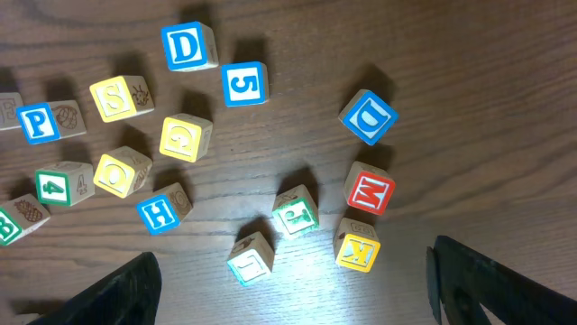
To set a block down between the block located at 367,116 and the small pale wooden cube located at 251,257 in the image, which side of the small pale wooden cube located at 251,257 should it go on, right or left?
Right.

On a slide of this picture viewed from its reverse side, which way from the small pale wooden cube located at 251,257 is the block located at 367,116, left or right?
Left.

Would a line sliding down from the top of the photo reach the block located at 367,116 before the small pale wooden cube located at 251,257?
Yes.

